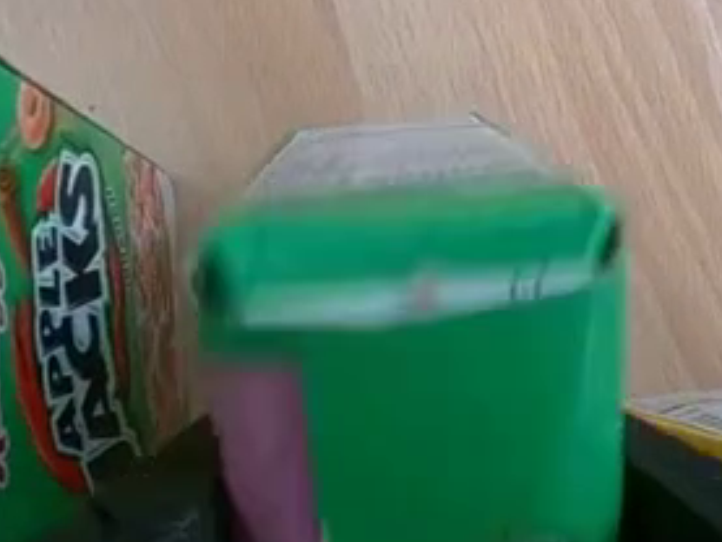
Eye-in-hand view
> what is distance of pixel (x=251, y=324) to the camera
71 millimetres
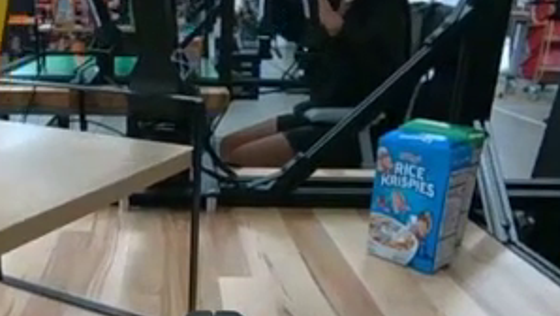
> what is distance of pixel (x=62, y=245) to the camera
605 millimetres
